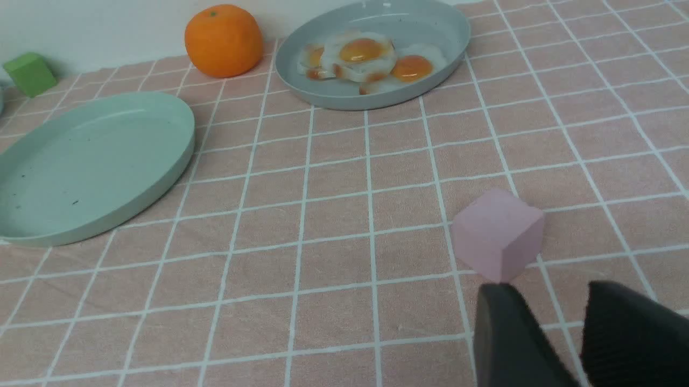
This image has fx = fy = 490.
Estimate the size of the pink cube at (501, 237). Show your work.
Physical size ≈ 5.2 cm
Edge pixels: (458, 213), (536, 256)
Size in the image = √((536 - 458)² + (256 - 213)²) = 89 px
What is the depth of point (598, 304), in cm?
10.5
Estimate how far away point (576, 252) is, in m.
0.280
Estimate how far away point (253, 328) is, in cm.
28.2
